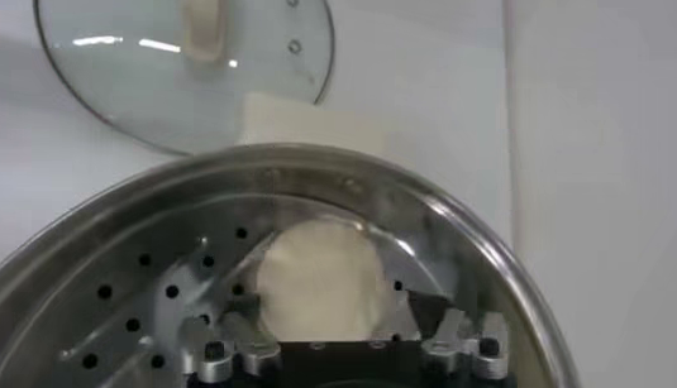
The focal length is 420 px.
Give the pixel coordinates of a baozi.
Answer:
(315, 277)

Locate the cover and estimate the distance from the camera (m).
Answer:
[165, 44], 0.405 m

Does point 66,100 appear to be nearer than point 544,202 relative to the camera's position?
Yes

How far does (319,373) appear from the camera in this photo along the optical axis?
0.145 meters

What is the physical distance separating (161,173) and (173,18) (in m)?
0.250

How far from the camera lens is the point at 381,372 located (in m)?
0.147

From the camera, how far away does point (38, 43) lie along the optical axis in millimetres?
367

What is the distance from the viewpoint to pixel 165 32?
40.8 centimetres

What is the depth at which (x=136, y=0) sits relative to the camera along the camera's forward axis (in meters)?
0.405

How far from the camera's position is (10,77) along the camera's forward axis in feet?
1.159

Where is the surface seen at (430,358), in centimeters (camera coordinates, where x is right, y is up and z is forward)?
(3.3, -6.0, 15.2)

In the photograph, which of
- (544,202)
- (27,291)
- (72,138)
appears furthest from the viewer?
(544,202)

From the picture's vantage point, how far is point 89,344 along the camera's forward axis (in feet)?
0.756

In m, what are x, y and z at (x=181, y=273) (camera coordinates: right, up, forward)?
(-0.095, -0.048, 0.248)

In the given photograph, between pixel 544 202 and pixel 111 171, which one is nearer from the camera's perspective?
pixel 111 171

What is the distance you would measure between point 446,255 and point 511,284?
0.144 ft

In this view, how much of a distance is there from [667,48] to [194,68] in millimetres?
610

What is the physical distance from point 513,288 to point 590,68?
1.397ft

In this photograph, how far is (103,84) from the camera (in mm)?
379
